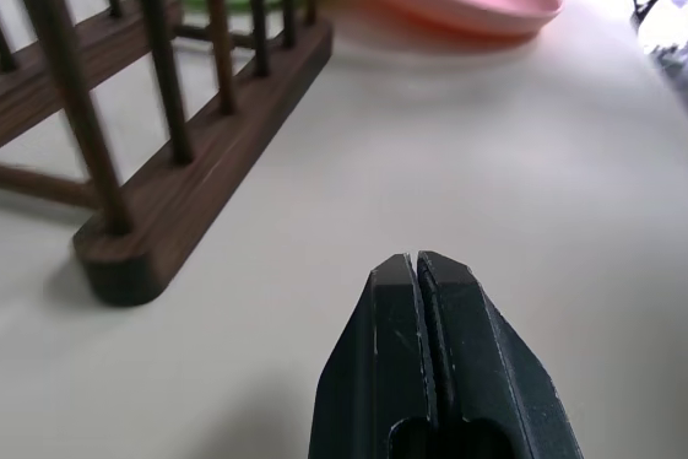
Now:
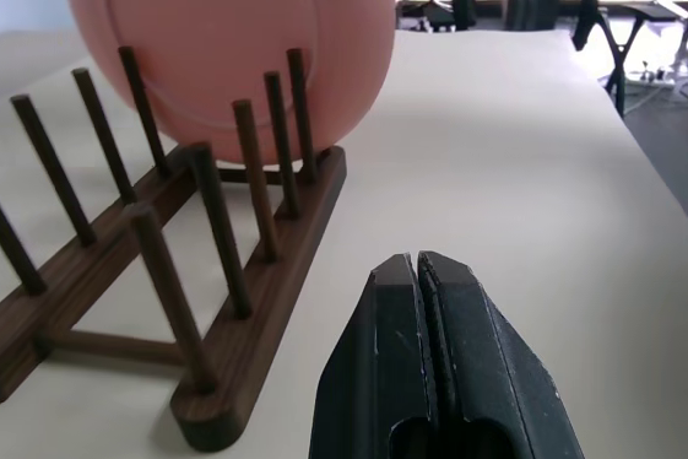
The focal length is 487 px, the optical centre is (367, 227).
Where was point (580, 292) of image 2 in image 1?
[579, 199]
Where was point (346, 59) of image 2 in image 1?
out of view
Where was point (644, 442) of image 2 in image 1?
[633, 356]
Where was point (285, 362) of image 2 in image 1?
[226, 224]
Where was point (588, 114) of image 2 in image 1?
[608, 37]
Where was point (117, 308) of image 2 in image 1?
[37, 146]
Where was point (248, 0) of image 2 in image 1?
out of view
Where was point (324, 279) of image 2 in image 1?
[288, 148]
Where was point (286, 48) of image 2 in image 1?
out of view
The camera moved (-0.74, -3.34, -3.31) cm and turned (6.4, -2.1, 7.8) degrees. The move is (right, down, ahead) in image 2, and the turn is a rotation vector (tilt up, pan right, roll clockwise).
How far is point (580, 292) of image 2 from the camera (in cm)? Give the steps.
Match in image 1: (579, 199)
Lens distortion: small
Without the rotation = (579, 199) rotated by (-6.4, 2.1, -7.8) degrees = (598, 223)
Disparity in y = 223 - 292 = -69 px
Pixels from centre = 223 - 227 = -4 px
Depth = (focal length * move down - pixels from centre * move ahead) / disparity = (487 * (-3.34) - (-4) * (-3.31)) / (-69) = (-1626.58 - 13.24) / (-69) = -1639.82 / (-69) = 23.8 cm
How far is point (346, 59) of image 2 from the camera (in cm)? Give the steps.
Match in image 1: out of view, so can't triangulate
Depth by eye ≈ 27.4 cm
